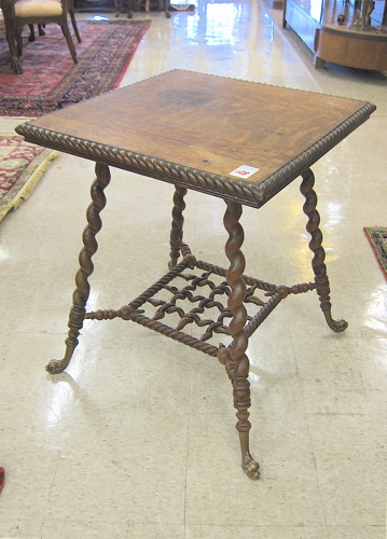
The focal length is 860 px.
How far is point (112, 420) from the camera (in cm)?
202.5
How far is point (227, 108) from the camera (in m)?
1.99
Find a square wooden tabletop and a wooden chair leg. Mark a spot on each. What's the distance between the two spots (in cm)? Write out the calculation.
Square wooden tabletop: at (204, 132), depth ≈ 183.8 cm
Wooden chair leg: at (13, 47), depth ≈ 484.2 cm
Offset across the image ≈ 141.4 cm
Depth offset = 484.2 - 183.8 = 300.4 cm
Distance = √(offset across the image² + depth offset²) = √(141.4² + 300.4²) = 332.0 cm
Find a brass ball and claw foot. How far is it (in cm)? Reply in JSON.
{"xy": [248, 458], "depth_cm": 189.2}
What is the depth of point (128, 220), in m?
2.91
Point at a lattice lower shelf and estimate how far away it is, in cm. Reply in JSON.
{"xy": [198, 304], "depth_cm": 224.4}
